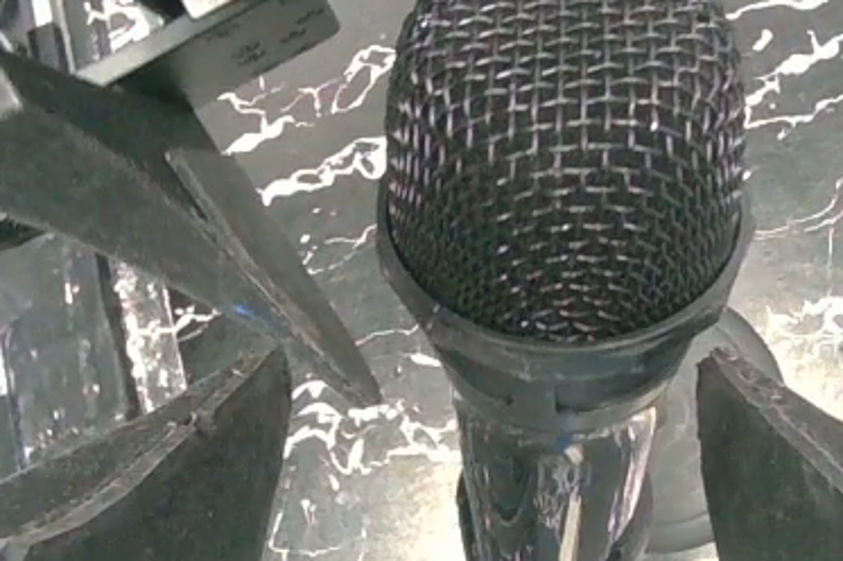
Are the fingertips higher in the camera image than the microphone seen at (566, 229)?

No

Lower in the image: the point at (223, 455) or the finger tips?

The point at (223, 455)

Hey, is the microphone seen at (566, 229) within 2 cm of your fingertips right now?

No

